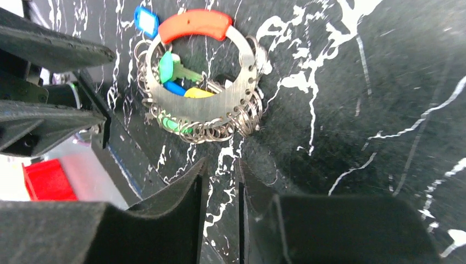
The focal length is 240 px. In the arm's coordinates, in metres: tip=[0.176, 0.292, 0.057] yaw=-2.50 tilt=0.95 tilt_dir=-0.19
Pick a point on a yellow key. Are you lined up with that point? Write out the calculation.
Yellow key: at (194, 93)
Where the gripper would land if it went straight down: (260, 148)
Offset right in the image ≈ -0.061 m
Offset up in the image ≈ 0.039 m
Image right, in the arm's axes = (cos(yaw), sin(yaw)) = (cos(-2.50), sin(-2.50)) = (-0.801, -0.598)
Image up, in the arm's axes = (-sin(yaw), cos(yaw)) = (0.598, -0.801)
Move = offset right · image right + offset up · image up = -0.061 · (-0.801, -0.598) + 0.039 · (0.598, -0.801) = (0.072, 0.005) m
New position = tip + move = (0.176, 0.292) + (0.072, 0.005) = (0.248, 0.297) m
Length of the move = √(0.072² + 0.005²) = 0.072 m
Lined up (within 0.02 m)? 0.072 ≥ 0.02, so no
